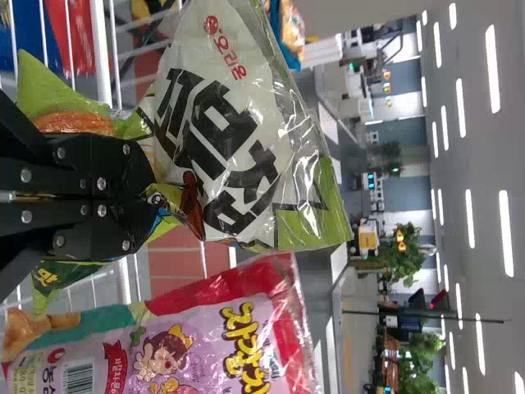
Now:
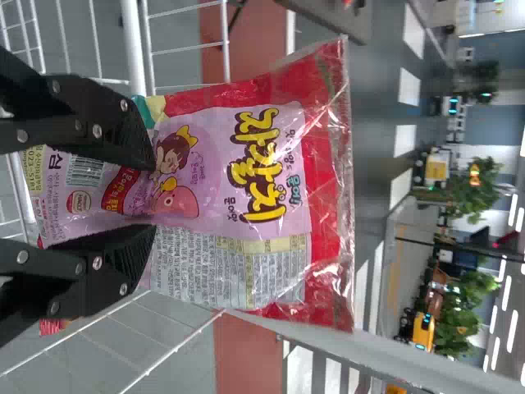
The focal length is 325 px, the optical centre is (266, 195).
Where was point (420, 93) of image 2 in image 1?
[341, 172]
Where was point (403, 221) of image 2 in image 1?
[346, 293]
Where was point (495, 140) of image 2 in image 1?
[411, 206]
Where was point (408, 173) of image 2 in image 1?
[344, 245]
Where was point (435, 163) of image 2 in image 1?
[366, 233]
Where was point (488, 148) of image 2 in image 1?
[407, 214]
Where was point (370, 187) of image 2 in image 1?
[312, 265]
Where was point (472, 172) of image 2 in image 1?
[398, 238]
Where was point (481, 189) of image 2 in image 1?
[408, 252]
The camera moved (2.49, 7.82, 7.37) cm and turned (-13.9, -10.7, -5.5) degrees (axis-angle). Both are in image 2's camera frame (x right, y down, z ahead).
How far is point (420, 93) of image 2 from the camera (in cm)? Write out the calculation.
In image 1: (341, 172)
Lens distortion: small
Without the rotation = (341, 172) rotated by (13.9, 10.7, 5.5) degrees = (420, 97)
Shift in y = 97 - 93 = 4 px, too small to triangulate
Estimated depth ≈ 624.6 cm
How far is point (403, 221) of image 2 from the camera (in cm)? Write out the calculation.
In image 1: (346, 293)
Lens distortion: small
Without the rotation = (346, 293) rotated by (13.9, 10.7, 5.5) degrees = (403, 225)
Shift in y = 225 - 221 = 4 px, too small to triangulate
Estimated depth ≈ 594.8 cm
